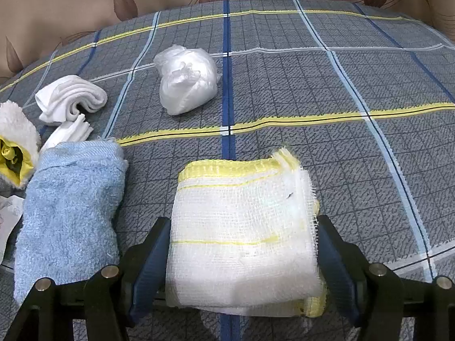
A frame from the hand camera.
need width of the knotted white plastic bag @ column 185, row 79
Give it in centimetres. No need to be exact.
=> 4 cm
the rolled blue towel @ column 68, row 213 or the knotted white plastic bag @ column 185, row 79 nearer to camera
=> The rolled blue towel
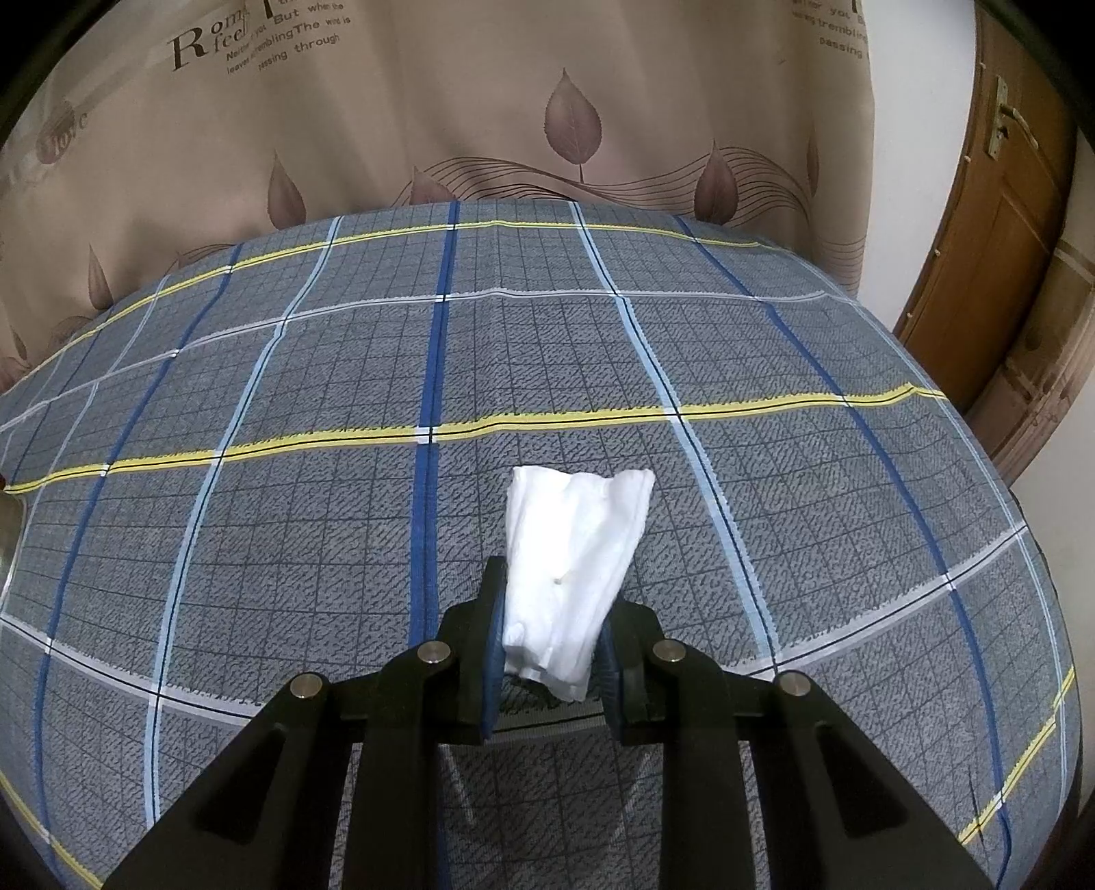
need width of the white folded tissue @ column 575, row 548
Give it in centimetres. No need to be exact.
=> 3 cm
